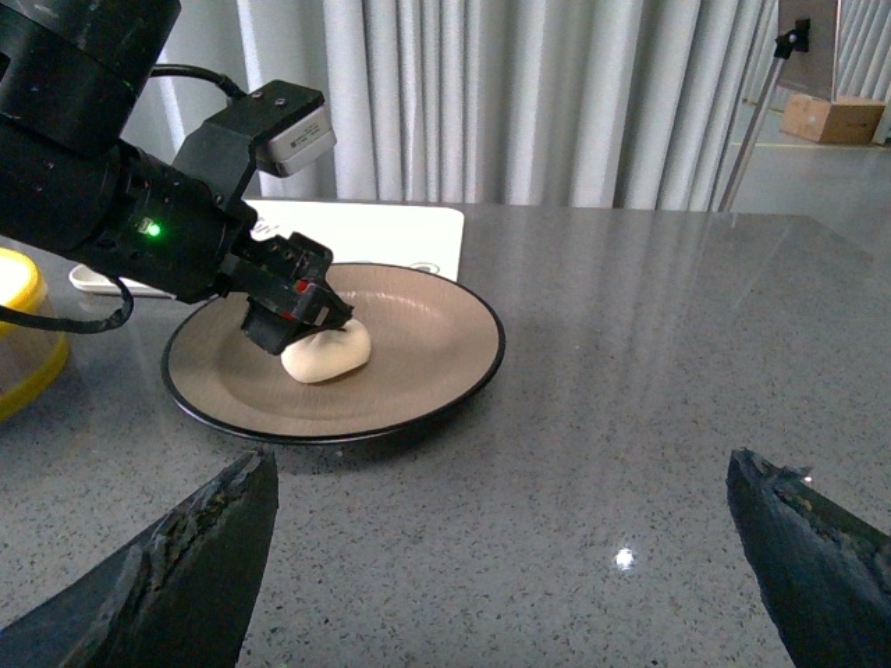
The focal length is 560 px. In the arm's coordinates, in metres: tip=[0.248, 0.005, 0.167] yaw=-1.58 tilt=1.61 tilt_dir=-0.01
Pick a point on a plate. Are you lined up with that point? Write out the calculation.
Plate: pixel (419, 350)
Spot straight below the gripper: below the image
Offset right in the image ≈ -0.030 m
Offset up in the image ≈ 0.267 m
Image right, in the arm's axes = (cos(yaw), sin(yaw)) = (cos(-1.58), sin(-1.58)) = (-0.009, -1.000)
Image up, in the arm's axes = (-sin(yaw), cos(yaw)) = (1.000, -0.009)
Move = offset right * image right + offset up * image up = -0.030 * (-0.009, -1.000) + 0.267 * (1.000, -0.009) = (0.267, 0.028) m
New position = tip + move = (0.248, 0.005) + (0.267, 0.028) = (0.515, 0.033) m
Distance to move = sqrt(0.267^2 + 0.028^2) = 0.268 m
Lined up (within 0.02 m)? 0.268 >= 0.02, so no
